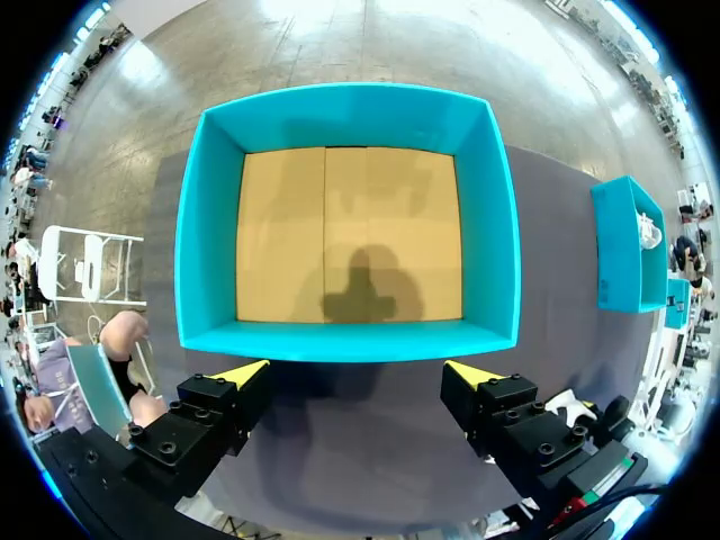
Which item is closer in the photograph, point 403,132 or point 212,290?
point 212,290

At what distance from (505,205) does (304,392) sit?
1.269 ft

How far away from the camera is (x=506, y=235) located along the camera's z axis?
0.728 ft

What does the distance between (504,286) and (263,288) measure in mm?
327

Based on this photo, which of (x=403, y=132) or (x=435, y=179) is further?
(x=435, y=179)

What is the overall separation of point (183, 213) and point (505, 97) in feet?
5.624

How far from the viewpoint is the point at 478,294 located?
296 millimetres

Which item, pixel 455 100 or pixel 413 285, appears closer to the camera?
pixel 455 100

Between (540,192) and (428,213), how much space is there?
0.262 m

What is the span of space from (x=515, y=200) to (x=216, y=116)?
499 mm

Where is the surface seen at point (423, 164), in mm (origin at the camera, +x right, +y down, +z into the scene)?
(105, -178, 344)

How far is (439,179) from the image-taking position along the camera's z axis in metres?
0.345

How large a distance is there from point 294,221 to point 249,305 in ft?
0.487

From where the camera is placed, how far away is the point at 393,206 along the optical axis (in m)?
0.345

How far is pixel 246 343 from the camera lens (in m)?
0.227

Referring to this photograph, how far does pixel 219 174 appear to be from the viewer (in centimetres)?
27.8

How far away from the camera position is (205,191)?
0.249 meters

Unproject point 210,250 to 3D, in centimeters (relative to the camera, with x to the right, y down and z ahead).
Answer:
(-19.8, -3.4, 27.5)

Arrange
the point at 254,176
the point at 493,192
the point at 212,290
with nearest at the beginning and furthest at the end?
the point at 493,192 < the point at 212,290 < the point at 254,176

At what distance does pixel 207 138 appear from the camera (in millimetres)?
229

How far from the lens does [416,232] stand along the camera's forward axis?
1.134 ft

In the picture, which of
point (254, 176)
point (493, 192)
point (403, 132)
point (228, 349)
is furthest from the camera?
point (254, 176)

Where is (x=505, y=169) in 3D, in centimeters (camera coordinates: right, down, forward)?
(16.3, -11.8, 20.8)
